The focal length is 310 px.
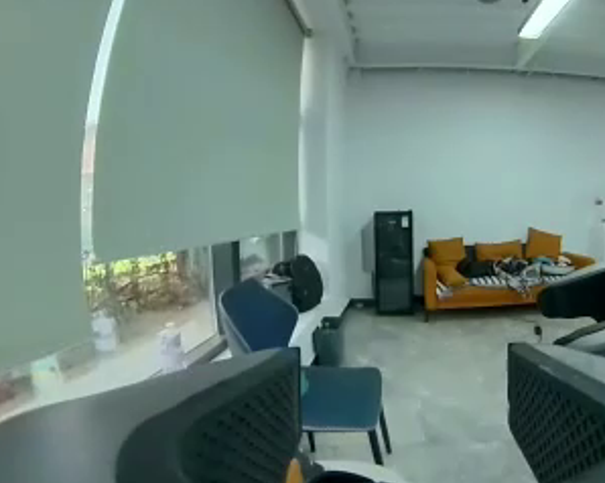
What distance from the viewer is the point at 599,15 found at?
5.085ft

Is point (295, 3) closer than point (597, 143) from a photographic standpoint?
Yes

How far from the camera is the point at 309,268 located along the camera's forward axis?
2.432 m

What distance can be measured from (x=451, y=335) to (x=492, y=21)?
321.2 cm

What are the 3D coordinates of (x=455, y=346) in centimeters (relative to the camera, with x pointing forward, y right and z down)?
(227.4, 120.5, 90.7)

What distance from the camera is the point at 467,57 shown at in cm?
286.7

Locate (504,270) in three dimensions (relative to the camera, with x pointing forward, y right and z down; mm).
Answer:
(2662, 2007, 358)

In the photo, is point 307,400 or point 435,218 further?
point 435,218

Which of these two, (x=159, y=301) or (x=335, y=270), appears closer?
(x=159, y=301)

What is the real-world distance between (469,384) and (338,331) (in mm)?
984

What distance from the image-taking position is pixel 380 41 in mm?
3042

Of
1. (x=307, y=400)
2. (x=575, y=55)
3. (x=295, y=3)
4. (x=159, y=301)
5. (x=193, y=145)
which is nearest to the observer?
(x=307, y=400)

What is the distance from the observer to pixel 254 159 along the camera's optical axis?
1.790 m

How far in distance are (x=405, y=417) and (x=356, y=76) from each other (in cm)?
360.6

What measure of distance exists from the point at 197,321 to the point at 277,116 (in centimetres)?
137.1

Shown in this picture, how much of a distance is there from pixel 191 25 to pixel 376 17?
7.582 ft

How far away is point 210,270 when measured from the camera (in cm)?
172.3

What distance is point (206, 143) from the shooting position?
1354mm

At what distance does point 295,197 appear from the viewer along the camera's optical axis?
8.112 ft

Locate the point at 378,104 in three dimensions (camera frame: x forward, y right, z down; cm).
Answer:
(339.9, 85.8, -166.5)

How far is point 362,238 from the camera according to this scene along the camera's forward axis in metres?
3.582

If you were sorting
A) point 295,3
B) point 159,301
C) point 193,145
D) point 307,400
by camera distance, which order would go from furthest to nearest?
point 295,3 > point 159,301 > point 193,145 > point 307,400

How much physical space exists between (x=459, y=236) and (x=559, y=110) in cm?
213.7
